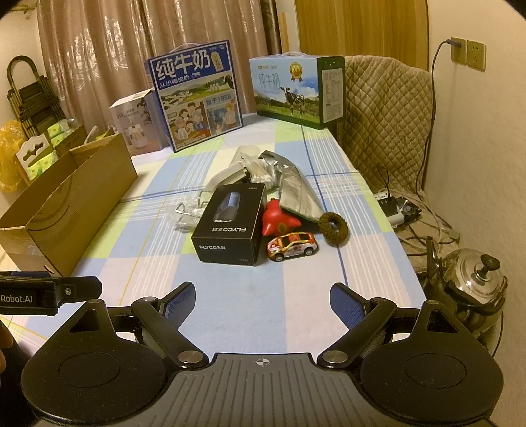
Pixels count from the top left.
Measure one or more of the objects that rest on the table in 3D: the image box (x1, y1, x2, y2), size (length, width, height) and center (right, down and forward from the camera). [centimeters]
1. black shaver box: [191, 183, 266, 265], [12.4, 8.2, 4.5], [-3.7, 1.3, 34.7] cm
2. toy car: [267, 232, 318, 262], [6.4, 2.5, 2.1], [3.7, 4.3, 31.4] cm
3. red rubber toy: [262, 198, 301, 236], [5.6, 4.5, 4.2], [1.6, 1.6, 33.5] cm

